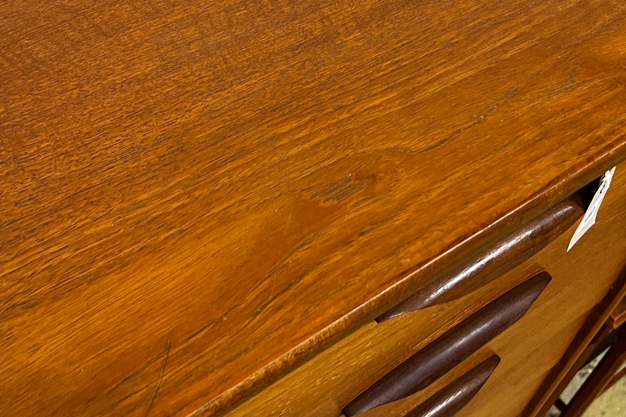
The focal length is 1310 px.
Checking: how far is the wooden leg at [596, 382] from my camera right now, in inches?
About 66.8 inches.

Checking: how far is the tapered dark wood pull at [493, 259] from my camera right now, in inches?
About 36.9 inches.

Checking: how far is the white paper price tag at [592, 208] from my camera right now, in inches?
About 40.5 inches.

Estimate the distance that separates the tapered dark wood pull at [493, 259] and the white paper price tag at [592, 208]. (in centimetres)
About 13.1 centimetres.

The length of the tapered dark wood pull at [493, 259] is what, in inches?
About 6.7 inches.

